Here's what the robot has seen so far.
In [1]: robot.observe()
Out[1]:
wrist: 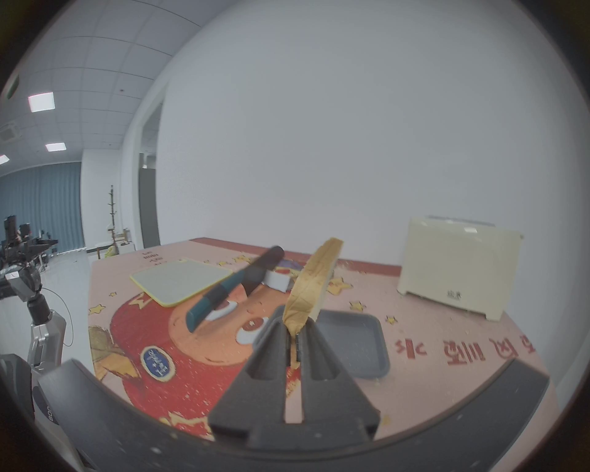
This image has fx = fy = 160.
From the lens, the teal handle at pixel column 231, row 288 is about 0.24 m away.
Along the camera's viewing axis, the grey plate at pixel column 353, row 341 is 0.18 m out.
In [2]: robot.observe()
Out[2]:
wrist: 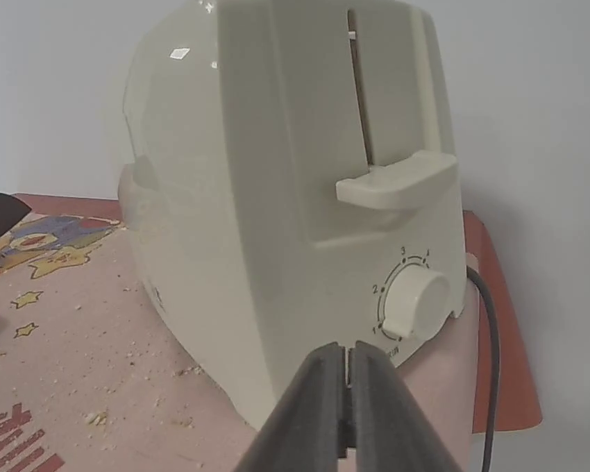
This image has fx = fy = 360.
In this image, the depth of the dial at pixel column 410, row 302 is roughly 0.13 m.
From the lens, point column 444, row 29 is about 0.26 m away.
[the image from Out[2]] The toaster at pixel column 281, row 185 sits 0.11 m from the camera.
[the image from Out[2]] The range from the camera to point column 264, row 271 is 0.11 m.
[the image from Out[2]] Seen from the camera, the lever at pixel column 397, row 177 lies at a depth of 0.12 m.
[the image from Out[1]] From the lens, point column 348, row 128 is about 0.44 m away.
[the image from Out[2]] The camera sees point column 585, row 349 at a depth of 0.31 m.
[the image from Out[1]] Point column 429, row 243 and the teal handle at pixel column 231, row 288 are 0.36 m apart.
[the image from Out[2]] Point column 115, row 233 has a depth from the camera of 0.44 m.
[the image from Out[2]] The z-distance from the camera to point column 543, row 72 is 0.24 m.
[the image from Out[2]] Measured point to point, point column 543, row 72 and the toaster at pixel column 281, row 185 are 0.27 m apart.
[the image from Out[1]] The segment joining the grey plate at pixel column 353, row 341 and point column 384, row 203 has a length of 0.40 m.
